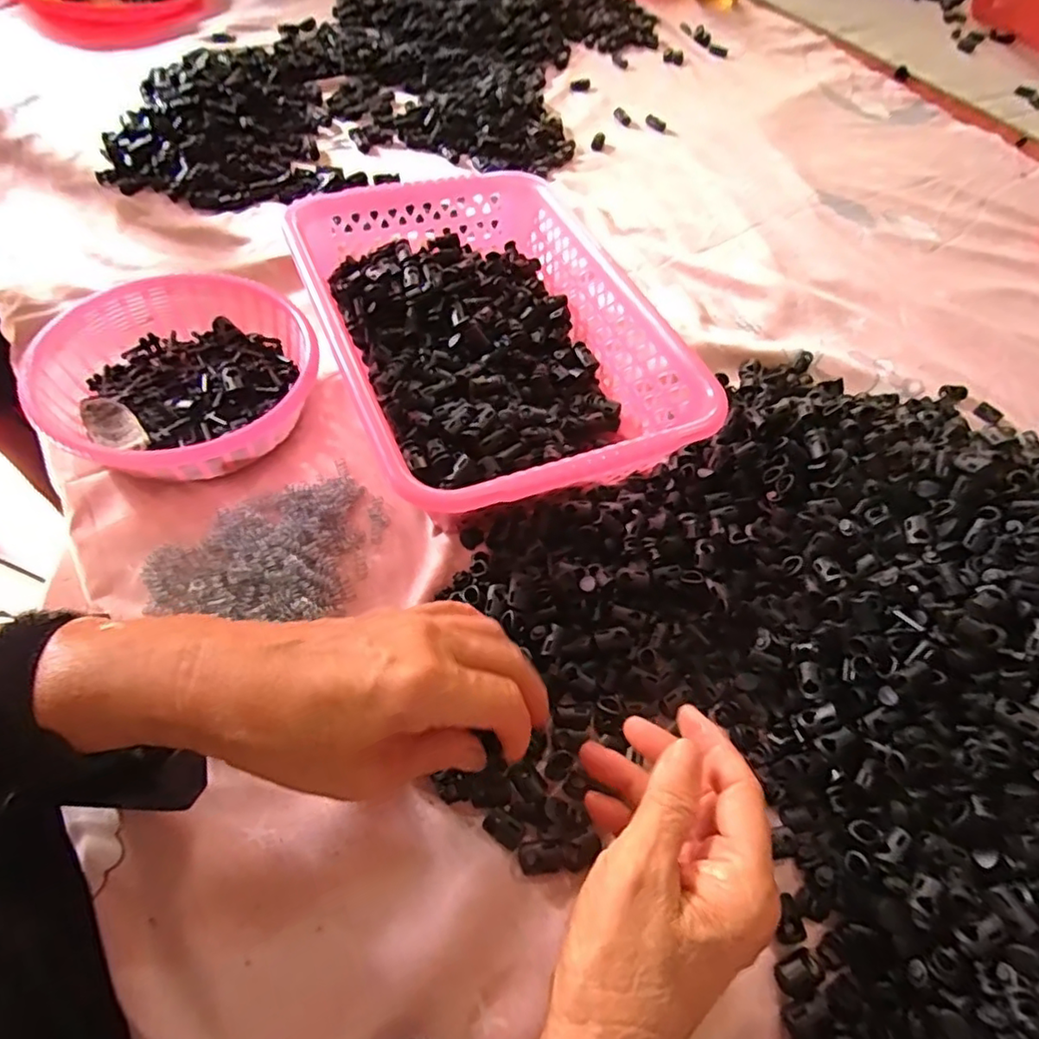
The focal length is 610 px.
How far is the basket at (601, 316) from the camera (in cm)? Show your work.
Edge pixels: (446, 177), (577, 487)
Actual span ≈ 24.1 cm
Span in the image = √((577 - 446)² + (487 - 177)²) = 337 px
Distance from the camera = focal length × actual span / span in the image = 610 × 24.1 / 337 = 43.6 cm
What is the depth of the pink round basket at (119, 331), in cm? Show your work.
Edge pixels: (15, 373), (319, 373)
Actual span ≈ 20.4 cm
Span in the image = 319 - 15 = 304 px
Distance from the camera = focal length × actual span / span in the image = 610 × 20.4 / 304 = 40.9 cm
